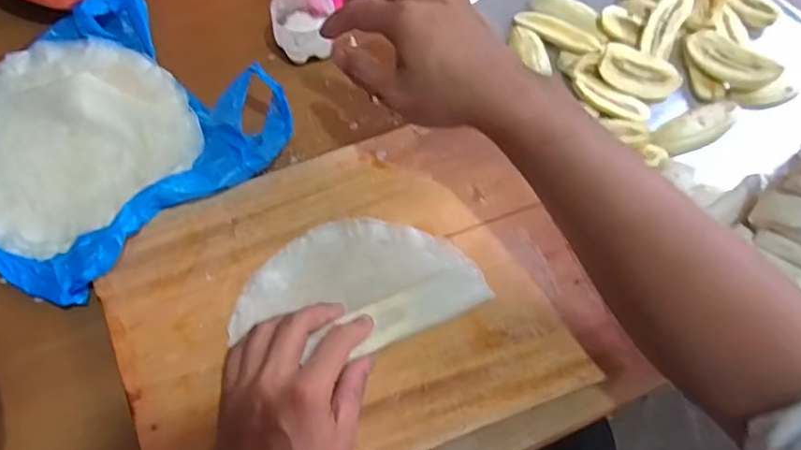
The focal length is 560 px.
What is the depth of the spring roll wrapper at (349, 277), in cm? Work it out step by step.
Edges: (238, 297), (493, 297)
Actual size ≈ 19.3 cm
Size in pixels = 493 − 238 = 255 px
Distance from the camera = focal length × actual size ÷ size in pixels = 560 × 19.3 ÷ 255 = 42.4 cm
